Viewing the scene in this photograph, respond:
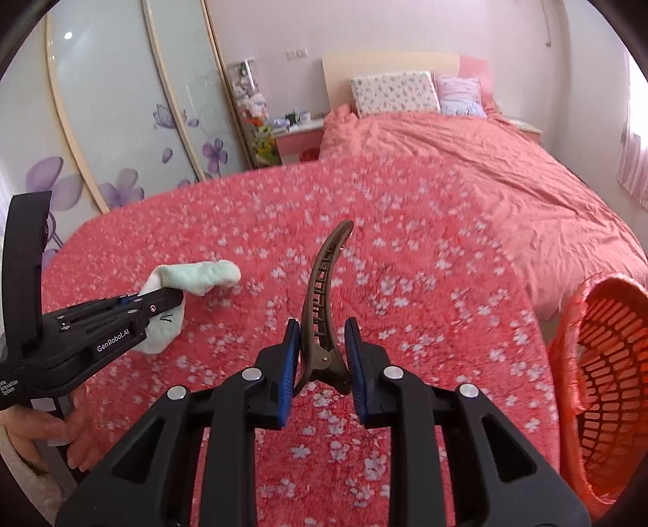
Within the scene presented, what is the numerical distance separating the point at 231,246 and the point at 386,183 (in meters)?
0.210

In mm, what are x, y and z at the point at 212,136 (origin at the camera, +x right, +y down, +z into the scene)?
(-866, -998, 1622)

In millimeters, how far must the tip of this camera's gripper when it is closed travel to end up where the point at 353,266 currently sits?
96

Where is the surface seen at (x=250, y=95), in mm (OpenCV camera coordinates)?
(-607, -1406, 1661)

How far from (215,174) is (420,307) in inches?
75.34

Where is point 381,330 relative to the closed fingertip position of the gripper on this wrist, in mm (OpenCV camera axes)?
(39, 9, 36)

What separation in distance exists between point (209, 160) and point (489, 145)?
1856 mm

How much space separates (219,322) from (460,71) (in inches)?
93.78

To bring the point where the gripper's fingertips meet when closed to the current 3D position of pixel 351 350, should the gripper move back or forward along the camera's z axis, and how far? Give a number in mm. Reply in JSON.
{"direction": "back", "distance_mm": 38}

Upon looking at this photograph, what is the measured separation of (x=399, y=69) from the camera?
147.8 centimetres

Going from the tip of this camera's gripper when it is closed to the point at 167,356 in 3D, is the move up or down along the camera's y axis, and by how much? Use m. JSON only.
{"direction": "down", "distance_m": 0.042}

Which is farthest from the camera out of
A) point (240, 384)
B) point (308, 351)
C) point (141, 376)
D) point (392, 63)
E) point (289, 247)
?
point (392, 63)

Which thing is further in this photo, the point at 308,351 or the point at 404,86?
the point at 404,86

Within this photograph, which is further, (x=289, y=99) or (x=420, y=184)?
(x=289, y=99)

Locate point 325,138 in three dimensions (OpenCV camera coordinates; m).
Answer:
(0.010, -0.763, 1.376)

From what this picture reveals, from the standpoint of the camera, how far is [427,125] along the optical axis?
1.343 m

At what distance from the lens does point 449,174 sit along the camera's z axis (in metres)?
0.310

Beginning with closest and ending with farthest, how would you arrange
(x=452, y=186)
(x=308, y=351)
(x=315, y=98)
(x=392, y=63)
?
(x=308, y=351), (x=452, y=186), (x=392, y=63), (x=315, y=98)

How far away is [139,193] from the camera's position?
1.012m

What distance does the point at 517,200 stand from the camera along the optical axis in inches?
25.62

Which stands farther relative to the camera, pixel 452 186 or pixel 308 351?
pixel 452 186

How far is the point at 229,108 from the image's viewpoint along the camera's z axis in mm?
1810

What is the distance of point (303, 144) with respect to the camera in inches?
70.12

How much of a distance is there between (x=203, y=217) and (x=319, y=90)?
2006 mm

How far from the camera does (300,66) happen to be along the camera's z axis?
5.266 feet

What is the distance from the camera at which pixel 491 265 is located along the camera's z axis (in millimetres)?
185

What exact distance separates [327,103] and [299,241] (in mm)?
2087
